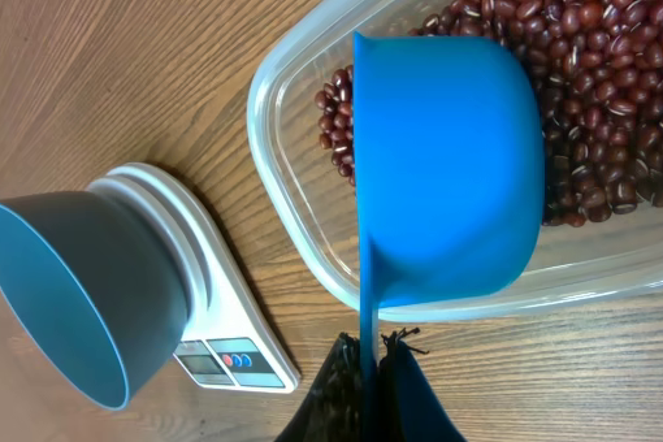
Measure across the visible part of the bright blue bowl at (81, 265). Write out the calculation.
Actual size ≈ 13.9 cm
Edge pixels: (24, 196), (157, 368)
Size in the image = √((157 - 24)² + (368 - 196)²) = 217 px
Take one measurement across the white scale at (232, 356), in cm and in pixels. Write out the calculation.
Actual size ≈ 21.6 cm
Edge pixels: (125, 165), (251, 390)
Size in the image = √((251 - 125)² + (390 - 165)²) = 258 px
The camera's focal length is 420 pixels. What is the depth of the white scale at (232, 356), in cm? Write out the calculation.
Depth = focal length · actual size / size in the image = 420 · 21.6 / 258 = 35.2 cm
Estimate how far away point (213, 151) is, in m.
0.298
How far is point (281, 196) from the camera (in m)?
0.174
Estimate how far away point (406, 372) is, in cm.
7.3
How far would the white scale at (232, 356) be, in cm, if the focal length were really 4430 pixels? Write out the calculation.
Depth = focal length · actual size / size in the image = 4430 · 21.6 / 258 = 370.9 cm
